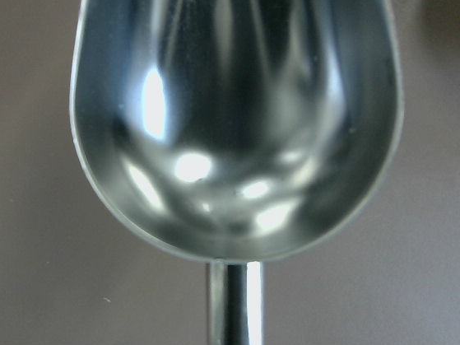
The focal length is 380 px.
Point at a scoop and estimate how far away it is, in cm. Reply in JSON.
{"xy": [235, 110], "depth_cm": 11.9}
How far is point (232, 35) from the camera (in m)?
0.121
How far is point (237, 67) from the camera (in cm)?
12.0
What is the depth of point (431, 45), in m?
0.289
